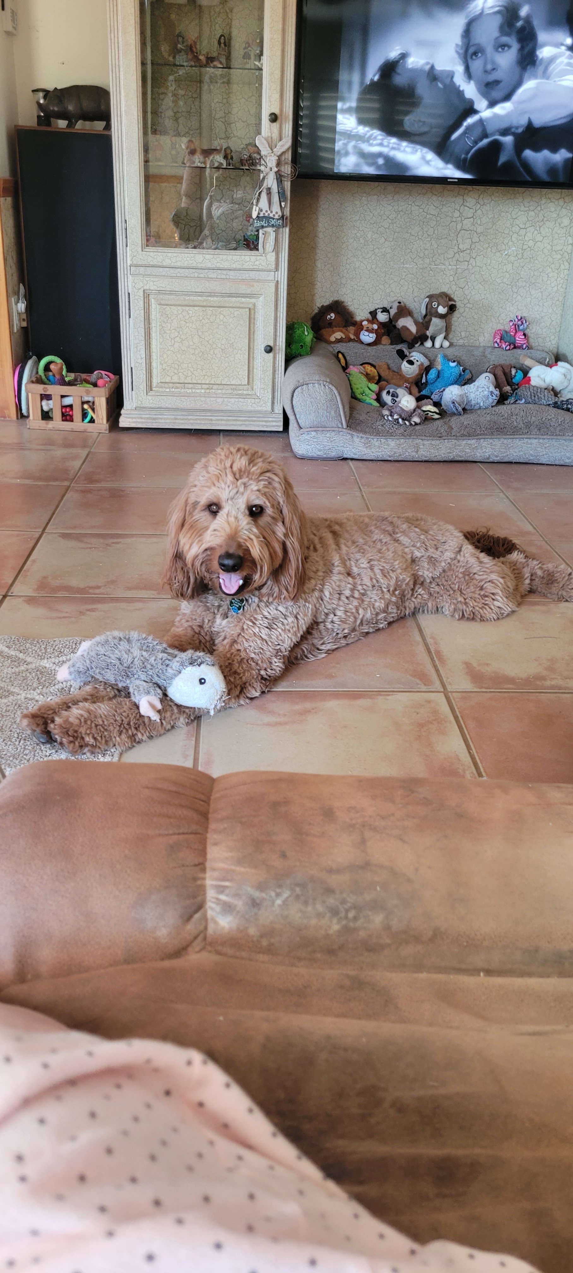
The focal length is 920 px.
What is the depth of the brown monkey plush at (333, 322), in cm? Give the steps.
Edges: (310, 320), (357, 320)
Physical size ≈ 24.1 cm
Apparent size = 357 - 310 = 47 px
Distance from the camera = focal length × physical size / apparent size = 920 × 24.1 / 47 = 471.7 cm
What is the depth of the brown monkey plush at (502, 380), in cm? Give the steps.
Edges: (490, 365), (506, 399)
Physical size ≈ 18.6 cm
Apparent size = √((506 - 490)² + (399 - 365)²) = 38 px
Distance from the camera = focal length × physical size / apparent size = 920 × 18.6 / 38 = 450.3 cm
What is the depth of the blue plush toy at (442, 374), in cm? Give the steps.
Edges: (449, 360), (421, 399)
Physical size ≈ 24.1 cm
Apparent size = √((449 - 421)² + (399 - 360)²) = 48 px
Distance from the camera = focal length × physical size / apparent size = 920 × 24.1 / 48 = 461.9 cm
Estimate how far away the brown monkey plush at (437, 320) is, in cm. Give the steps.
Edges: (439, 292), (439, 348)
Physical size ≈ 29.5 cm
Apparent size = 348 - 292 = 56 px
Distance from the camera = focal length × physical size / apparent size = 920 × 29.5 / 56 = 484.6 cm
